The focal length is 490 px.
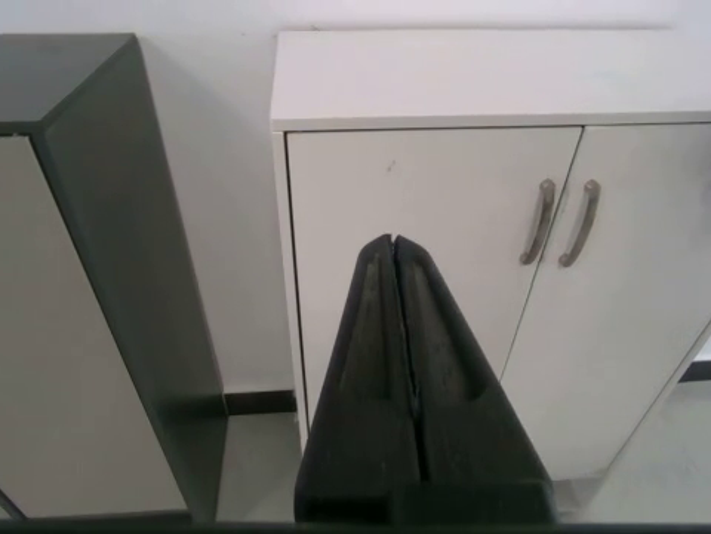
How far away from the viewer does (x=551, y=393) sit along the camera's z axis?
608mm

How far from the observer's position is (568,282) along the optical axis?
485mm

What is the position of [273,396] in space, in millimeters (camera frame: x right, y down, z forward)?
(-162, 254, 962)

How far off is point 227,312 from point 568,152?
0.59 metres

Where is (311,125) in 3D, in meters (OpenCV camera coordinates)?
(-0.032, -0.101, 0.353)

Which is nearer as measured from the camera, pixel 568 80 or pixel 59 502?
pixel 568 80

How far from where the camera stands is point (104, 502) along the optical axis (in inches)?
26.65

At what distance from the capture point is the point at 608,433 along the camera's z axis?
67.6 cm

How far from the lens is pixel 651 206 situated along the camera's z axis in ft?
1.43

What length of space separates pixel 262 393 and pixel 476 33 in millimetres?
718

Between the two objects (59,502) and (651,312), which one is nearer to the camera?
(651,312)

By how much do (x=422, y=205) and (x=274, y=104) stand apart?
14.1 cm

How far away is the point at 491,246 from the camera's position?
0.45m

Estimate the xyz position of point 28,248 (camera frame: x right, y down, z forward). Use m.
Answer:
(-0.263, -0.015, 0.394)

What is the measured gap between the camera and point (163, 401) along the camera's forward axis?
0.58 m

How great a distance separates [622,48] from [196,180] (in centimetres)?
53.0

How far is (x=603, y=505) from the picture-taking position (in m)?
0.87

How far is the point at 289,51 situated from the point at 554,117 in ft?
0.87

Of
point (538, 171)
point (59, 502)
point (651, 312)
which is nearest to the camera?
point (538, 171)

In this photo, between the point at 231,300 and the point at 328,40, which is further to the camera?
the point at 231,300

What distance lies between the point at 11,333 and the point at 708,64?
0.71 metres

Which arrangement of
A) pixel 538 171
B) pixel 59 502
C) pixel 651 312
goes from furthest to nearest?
1. pixel 59 502
2. pixel 651 312
3. pixel 538 171

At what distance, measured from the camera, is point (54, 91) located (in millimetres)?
384
